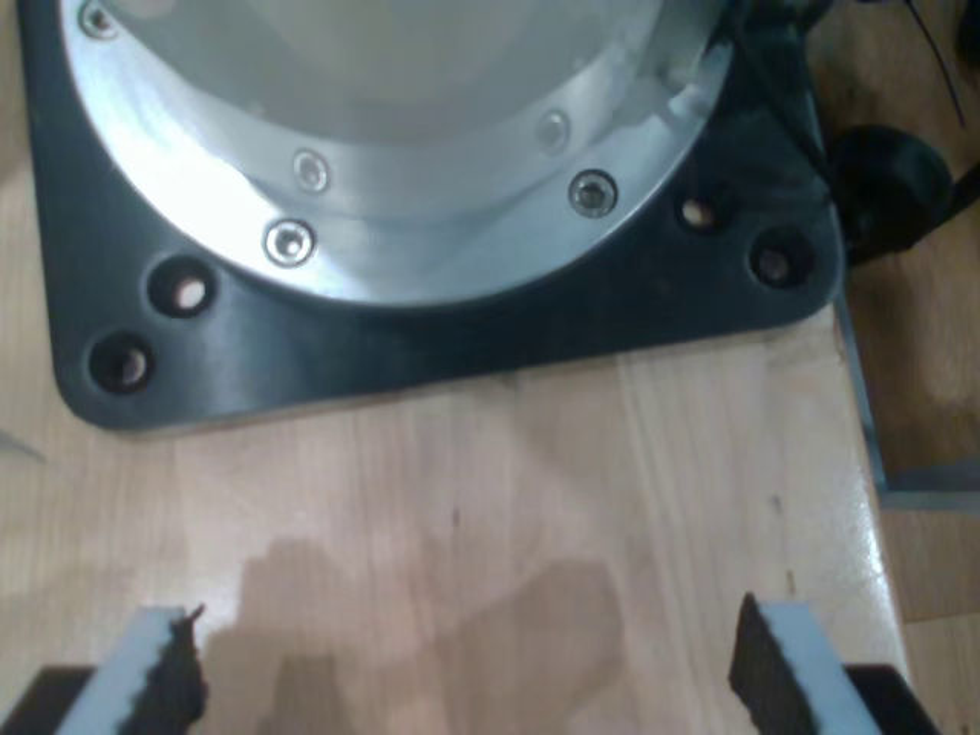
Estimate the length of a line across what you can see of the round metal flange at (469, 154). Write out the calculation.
Real span: about 10.0 cm
Opposite edges: (109, 153), (683, 155)
Apparent span = sqrt((683 - 109)^2 + (155 - 153)^2) = 574 px
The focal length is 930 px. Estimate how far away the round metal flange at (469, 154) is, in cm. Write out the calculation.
Depth = focal length * real span / apparent span = 930 * 10.0 / 574 = 16.2 cm
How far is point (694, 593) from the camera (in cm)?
17.2
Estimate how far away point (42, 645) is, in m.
0.170
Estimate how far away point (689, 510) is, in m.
0.174
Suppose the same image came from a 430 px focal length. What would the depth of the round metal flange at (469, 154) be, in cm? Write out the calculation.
Depth = focal length * real span / apparent span = 430 * 10.0 / 574 = 7.5 cm
